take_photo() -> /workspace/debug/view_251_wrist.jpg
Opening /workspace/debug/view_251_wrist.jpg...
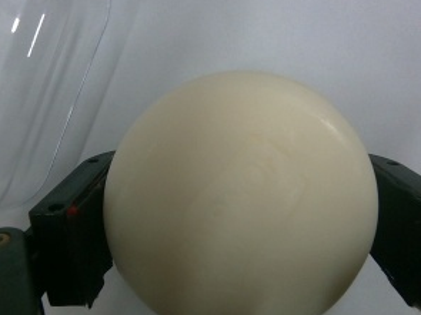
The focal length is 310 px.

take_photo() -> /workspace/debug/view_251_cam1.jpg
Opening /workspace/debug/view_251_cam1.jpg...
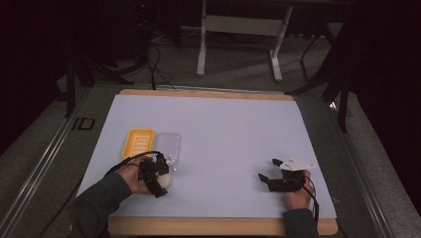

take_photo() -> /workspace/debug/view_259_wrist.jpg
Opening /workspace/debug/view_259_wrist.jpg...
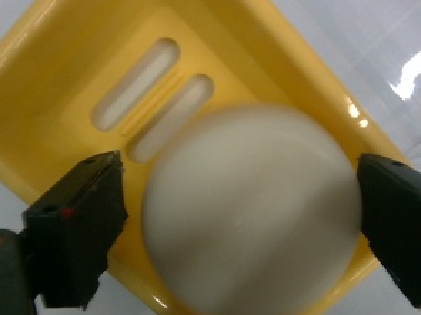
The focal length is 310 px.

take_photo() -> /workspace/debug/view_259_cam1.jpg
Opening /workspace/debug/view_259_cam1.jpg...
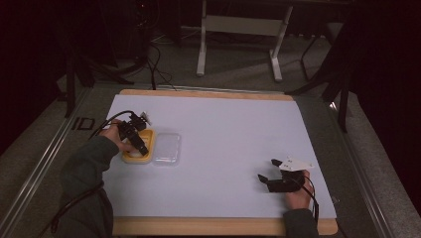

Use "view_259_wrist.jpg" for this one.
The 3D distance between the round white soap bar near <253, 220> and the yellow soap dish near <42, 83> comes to 8cm.
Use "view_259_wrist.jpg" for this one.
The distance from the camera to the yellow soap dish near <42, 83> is 10cm.
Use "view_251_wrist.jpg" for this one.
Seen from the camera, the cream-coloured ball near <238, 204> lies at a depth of 6cm.
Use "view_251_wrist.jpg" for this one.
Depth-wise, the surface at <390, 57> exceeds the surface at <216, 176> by 3cm.
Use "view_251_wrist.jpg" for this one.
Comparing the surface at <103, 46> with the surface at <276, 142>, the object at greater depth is the surface at <103, 46>.
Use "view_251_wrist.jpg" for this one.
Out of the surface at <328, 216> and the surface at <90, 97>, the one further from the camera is the surface at <90, 97>.
